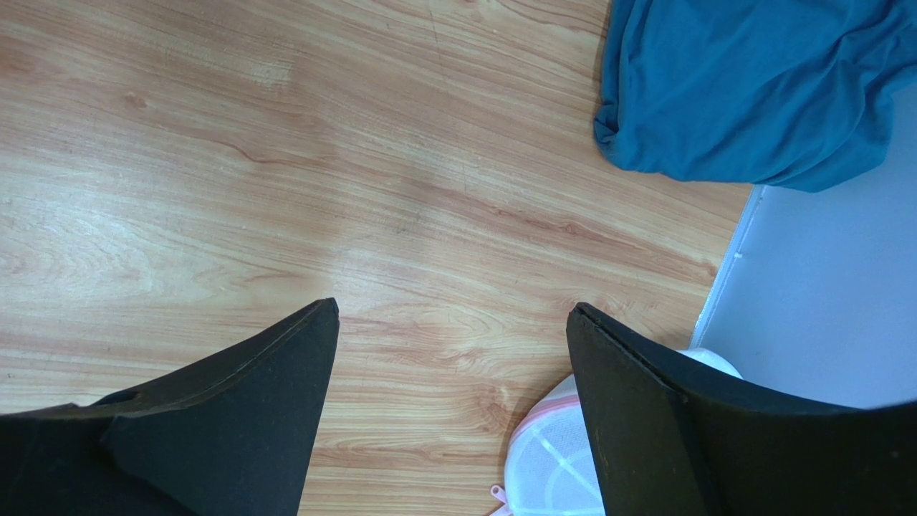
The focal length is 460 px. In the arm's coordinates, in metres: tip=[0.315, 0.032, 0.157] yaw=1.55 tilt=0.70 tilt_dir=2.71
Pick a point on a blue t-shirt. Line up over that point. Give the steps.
Blue t-shirt: pixel (753, 87)
Where the gripper would land: (380, 230)
Error right in the image ~ 0.242 m
Error up in the image ~ 0.085 m
Image right, in the arm's axes = (cos(yaw), sin(yaw)) = (cos(1.55), sin(1.55)) = (0.021, 1.000)
Image up, in the arm's axes = (-sin(yaw), cos(yaw)) = (-1.000, 0.021)
Move = error right * image right + error up * image up = 0.242 * (0.021, 1.000) + 0.085 * (-1.000, 0.021) = (-0.080, 0.244) m
New position = tip + move = (0.315, 0.032) + (-0.080, 0.244) = (0.235, 0.276) m
Length of the move = sqrt((-0.080)**2 + 0.244**2) = 0.257 m
Lined up already (within 0.02 m)? 0.257 >= 0.02, so no
